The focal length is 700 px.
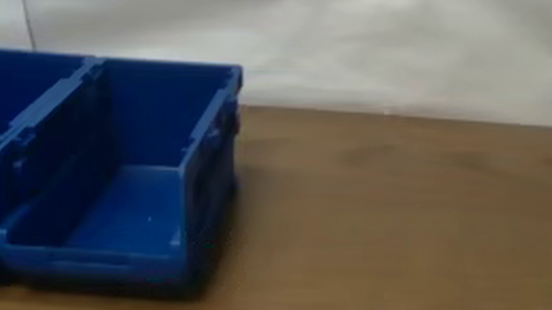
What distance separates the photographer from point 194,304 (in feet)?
1.254

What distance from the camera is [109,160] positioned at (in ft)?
1.627

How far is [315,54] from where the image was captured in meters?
0.589

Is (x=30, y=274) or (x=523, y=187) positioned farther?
(x=523, y=187)

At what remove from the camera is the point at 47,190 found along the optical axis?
16.02 inches

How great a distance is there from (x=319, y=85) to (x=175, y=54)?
122 millimetres

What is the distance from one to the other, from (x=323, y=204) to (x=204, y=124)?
0.123 meters

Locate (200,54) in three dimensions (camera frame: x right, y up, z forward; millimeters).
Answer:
(-59, 83, 601)

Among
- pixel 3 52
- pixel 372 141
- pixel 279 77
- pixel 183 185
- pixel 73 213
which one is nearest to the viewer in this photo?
pixel 183 185

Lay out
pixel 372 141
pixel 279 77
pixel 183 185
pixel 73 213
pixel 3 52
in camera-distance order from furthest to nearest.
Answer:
pixel 279 77 → pixel 372 141 → pixel 3 52 → pixel 73 213 → pixel 183 185

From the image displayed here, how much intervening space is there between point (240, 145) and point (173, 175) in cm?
7.4

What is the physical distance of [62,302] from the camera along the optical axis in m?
0.385

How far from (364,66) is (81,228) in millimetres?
269

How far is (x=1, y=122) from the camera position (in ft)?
1.691

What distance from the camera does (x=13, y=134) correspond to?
1.245 ft

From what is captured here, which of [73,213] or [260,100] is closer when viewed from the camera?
[73,213]

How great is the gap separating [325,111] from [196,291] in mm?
268

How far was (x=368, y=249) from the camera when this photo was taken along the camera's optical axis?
0.430m

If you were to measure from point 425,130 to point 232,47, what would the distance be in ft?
0.580

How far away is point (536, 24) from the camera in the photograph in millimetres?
558

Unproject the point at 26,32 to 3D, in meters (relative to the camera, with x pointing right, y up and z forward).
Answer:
(-0.200, 0.098, 0.614)

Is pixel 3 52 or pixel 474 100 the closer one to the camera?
pixel 3 52

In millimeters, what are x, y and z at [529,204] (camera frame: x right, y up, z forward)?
(183, -36, 479)
